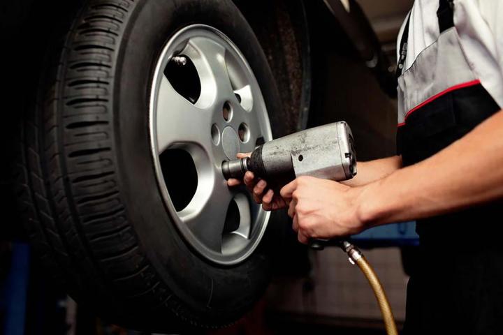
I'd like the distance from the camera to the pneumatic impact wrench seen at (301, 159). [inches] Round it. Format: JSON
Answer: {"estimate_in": 38}
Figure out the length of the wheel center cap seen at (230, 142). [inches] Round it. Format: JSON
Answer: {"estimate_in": 2}
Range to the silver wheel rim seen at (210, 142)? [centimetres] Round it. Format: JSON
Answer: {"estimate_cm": 100}
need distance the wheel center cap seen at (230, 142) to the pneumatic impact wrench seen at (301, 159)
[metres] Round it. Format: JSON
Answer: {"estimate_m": 0.15}
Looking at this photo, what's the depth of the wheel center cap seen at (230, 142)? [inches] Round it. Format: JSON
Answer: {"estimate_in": 42}
